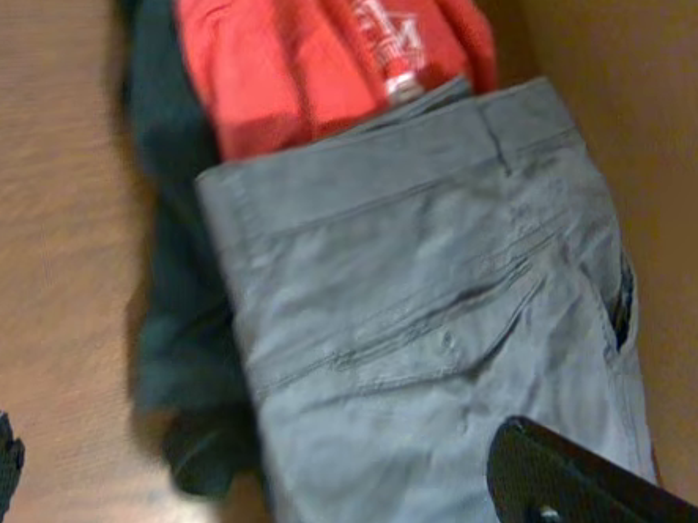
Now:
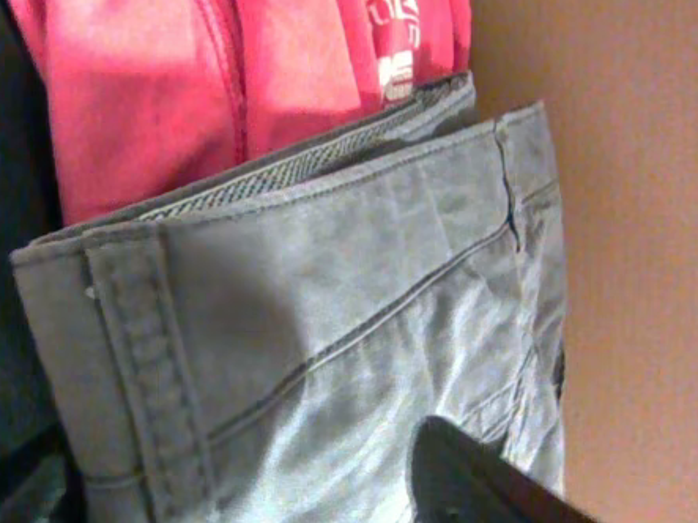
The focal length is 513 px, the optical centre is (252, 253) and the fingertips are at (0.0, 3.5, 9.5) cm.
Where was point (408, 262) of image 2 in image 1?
[398, 178]
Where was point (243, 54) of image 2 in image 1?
[303, 98]
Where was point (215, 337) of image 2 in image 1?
[276, 199]
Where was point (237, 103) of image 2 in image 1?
[304, 120]
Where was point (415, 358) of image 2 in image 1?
[400, 224]
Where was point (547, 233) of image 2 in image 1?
[560, 167]
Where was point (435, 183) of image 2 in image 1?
[421, 139]
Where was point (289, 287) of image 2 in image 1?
[307, 187]
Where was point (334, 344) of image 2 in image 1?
[341, 212]
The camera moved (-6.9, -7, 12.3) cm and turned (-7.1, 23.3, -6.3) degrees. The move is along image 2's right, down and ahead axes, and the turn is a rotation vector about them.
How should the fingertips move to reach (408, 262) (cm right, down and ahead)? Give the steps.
In image 1: (398, 178)
Lens distortion: small
Without the rotation = (398, 178) rotated by (7.1, -23.3, 6.3) degrees = (197, 120)
Shift in x = 197 − 408 = -211 px
Pixels from centre = 197 − 252 = -55 px
Depth = (focal length × move right − pixels from centre × move ahead) ÷ shift = (513 × (-6.9) − (-55) × 12.3) ÷ (-211) = (-3539.7 − (-676.5)) ÷ (-211) = -2863.2 ÷ (-211) = 13.6 cm
Right of the camera = (x − centre x) × depth ÷ focal length = (408 − 252) × 13.6 ÷ 513 = 4.1 cm
Down from the camera = (y − centre y) × depth ÷ focal length = (262 − 253) × 13.6 ÷ 513 = 0.2 cm
Offset = (right, down, depth) − fingertips = (4.1, 0.2, 13.6) − (0.0, 3.5, 9.5) = (4.1, -3.3, 4.1) cm
Is that point where the fingertips would close? no
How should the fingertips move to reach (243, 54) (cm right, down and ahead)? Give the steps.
In image 1: (303, 98)
Lens distortion: small
Without the rotation = (303, 98) rotated by (7.1, -23.3, 6.3) degrees = (109, 12)
Shift in x = 109 − 243 = -134 px
Pixels from centre = 109 − 252 = -143 px
Depth = (focal length × move right − pixels from centre × move ahead) ÷ shift = (513 × (-6.9) − (-143) × 12.3) ÷ (-134) = (-3539.7 − (-1758.9)) ÷ (-134) = -1780.8 ÷ (-134) = 13.3 cm
Right of the camera = (x − centre x) × depth ÷ focal length = (243 − 252) × 13.3 ÷ 513 = -0.2 cm
Down from the camera = (y − centre y) × depth ÷ focal length = (54 − 253) × 13.3 ÷ 513 = -5.2 cm
Offset = (right, down, depth) − fingertips = (-0.2, -5.2, 13.3) − (0.0, 3.5, 9.5) = (-0.2, -8.7, 3.8) cm
Is that point where the fingertips would close? no
